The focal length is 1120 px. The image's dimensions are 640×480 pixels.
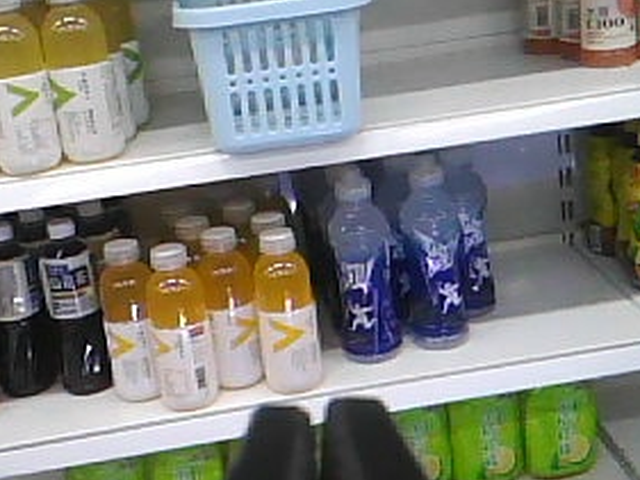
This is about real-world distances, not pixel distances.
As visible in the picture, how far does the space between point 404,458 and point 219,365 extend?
46.83 inches

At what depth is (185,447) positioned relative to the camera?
1.386 metres

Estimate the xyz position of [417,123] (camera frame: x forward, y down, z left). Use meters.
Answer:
(1.176, -0.121, -0.102)

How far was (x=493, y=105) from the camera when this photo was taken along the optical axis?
1.207m

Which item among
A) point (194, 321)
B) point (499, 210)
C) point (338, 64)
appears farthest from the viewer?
point (499, 210)

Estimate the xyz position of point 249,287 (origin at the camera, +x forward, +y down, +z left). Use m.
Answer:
(1.256, 0.054, 0.079)

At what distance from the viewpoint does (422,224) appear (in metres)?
1.292

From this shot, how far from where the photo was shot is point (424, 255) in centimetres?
130.3

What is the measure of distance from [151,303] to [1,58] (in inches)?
12.00

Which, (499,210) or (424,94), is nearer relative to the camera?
(424,94)

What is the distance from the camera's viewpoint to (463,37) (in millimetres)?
1506

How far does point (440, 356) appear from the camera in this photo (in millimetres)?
1319

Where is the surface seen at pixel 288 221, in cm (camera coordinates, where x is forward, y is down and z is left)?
(137.8, -2.2, 3.9)

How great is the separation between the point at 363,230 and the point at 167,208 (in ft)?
0.817

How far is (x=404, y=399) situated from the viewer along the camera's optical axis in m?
1.274

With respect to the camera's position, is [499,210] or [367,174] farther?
[499,210]

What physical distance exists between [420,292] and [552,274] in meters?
0.262

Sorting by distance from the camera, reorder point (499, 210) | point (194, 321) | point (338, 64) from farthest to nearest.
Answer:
1. point (499, 210)
2. point (194, 321)
3. point (338, 64)

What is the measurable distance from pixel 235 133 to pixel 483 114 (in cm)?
26.6

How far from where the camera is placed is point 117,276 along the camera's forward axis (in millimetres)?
1253

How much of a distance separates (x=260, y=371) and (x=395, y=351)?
162 mm

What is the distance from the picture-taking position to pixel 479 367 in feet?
4.219
